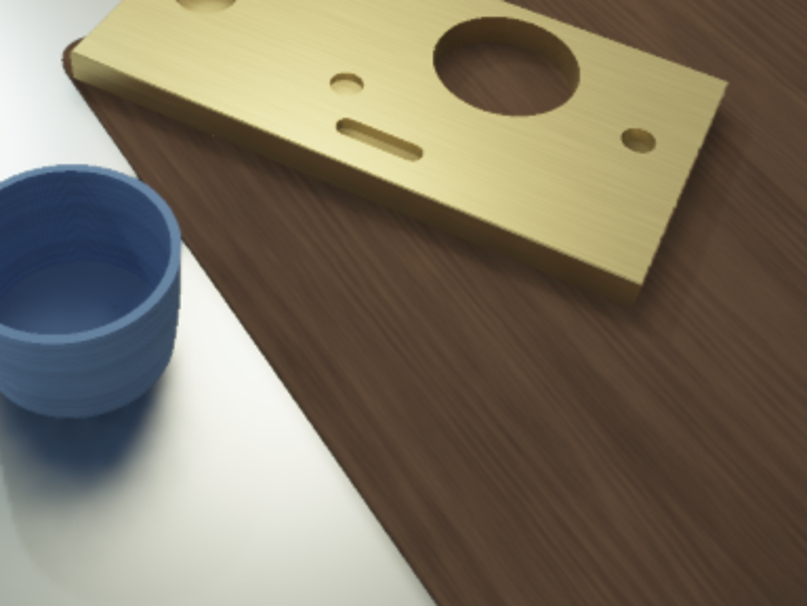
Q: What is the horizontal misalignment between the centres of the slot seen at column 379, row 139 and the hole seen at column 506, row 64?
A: ~5 cm
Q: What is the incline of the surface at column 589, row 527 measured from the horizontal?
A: ~0°
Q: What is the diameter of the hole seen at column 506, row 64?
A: ~5 cm
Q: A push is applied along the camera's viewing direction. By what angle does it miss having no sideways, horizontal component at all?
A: ~38°
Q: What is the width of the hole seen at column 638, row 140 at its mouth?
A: ~1 cm
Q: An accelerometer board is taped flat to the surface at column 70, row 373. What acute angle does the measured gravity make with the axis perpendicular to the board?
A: ~87°
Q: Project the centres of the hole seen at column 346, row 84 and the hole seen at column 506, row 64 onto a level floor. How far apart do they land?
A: ~5 cm
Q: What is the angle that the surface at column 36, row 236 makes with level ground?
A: ~85°
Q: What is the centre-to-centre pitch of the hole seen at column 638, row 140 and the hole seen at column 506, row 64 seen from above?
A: ~5 cm
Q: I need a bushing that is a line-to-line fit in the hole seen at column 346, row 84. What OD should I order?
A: ~1 cm
